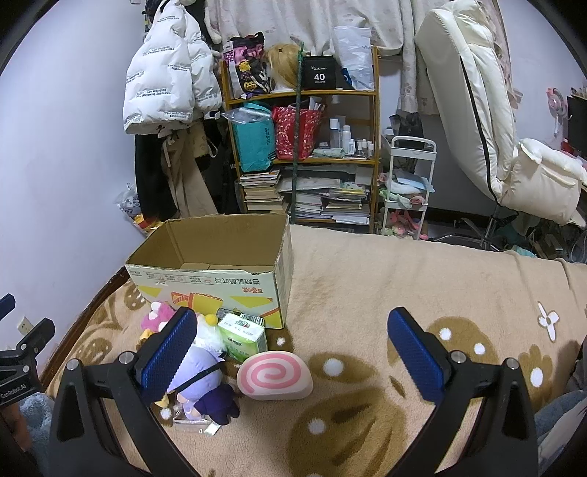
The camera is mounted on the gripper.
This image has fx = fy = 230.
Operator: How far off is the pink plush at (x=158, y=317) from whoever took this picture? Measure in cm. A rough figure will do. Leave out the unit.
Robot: 28
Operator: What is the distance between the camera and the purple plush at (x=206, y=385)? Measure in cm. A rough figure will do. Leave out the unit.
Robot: 21
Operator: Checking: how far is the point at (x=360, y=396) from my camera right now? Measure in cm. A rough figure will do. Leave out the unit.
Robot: 22
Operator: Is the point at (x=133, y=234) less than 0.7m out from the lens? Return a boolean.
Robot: False
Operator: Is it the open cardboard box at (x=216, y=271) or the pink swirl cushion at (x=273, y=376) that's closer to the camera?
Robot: pink swirl cushion
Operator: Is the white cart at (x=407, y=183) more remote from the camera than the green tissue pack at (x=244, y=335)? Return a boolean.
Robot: True
